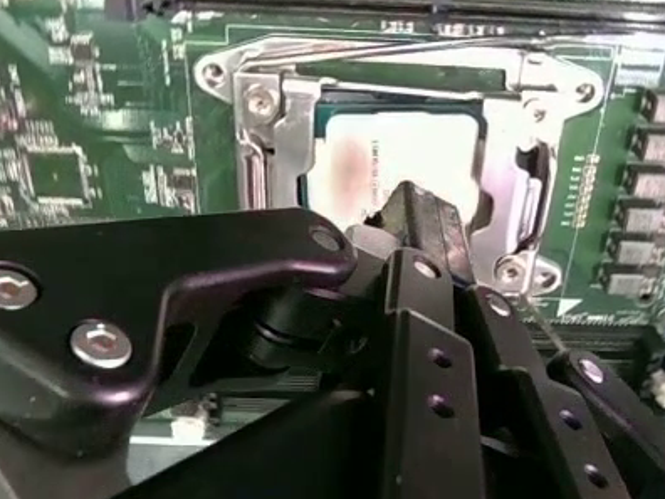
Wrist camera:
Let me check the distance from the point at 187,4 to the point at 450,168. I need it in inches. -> About 3.0 in, straight-line.
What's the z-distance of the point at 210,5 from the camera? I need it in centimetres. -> About 16.1 cm from the camera.
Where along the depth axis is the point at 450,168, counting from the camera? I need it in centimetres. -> Depth: 17.2 cm.
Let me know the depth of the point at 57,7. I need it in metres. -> Its depth is about 0.166 m.
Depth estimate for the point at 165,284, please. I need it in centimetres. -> Depth: 8.8 cm.
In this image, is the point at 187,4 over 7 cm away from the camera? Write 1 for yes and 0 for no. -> 1
